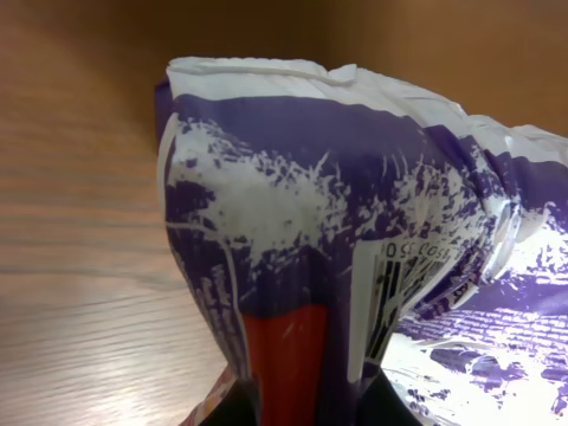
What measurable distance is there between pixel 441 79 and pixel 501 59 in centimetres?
6.1

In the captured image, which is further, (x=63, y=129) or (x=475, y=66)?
(x=475, y=66)

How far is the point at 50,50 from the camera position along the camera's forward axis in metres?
0.180

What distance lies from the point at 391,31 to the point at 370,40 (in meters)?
0.017

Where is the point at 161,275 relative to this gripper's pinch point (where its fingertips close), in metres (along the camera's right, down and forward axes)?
(-0.072, 0.001, 0.122)

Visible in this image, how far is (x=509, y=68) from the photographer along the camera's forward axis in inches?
11.33

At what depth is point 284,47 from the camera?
0.219 m

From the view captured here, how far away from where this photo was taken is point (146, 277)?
0.704 feet

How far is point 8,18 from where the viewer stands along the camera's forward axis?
0.172m

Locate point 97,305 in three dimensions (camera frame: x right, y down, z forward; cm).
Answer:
(-9.9, 4.9, 20.8)

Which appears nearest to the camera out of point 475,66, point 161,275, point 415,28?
point 161,275

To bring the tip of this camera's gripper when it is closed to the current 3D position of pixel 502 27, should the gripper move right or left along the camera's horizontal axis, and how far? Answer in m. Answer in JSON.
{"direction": "right", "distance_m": 0.160}

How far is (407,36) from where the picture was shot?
0.248m

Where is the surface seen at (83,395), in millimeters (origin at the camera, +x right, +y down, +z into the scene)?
(-109, 100, 214)

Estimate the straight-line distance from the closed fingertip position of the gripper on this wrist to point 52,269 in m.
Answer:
0.157

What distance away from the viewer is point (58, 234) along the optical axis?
0.195 metres

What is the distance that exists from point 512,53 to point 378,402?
1.047ft

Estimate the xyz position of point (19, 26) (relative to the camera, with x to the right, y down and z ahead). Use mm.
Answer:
(-116, -82, 174)

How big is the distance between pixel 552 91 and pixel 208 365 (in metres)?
0.345

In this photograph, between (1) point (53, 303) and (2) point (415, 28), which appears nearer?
(1) point (53, 303)

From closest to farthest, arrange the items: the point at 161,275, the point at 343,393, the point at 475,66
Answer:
1. the point at 343,393
2. the point at 161,275
3. the point at 475,66

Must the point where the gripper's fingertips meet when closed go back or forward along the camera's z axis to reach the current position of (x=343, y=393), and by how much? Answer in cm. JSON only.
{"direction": "back", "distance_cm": 3.2}

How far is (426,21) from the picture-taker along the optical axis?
25.2 centimetres

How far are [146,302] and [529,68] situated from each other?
0.330 m

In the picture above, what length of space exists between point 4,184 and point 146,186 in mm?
61

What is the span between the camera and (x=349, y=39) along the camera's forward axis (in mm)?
234
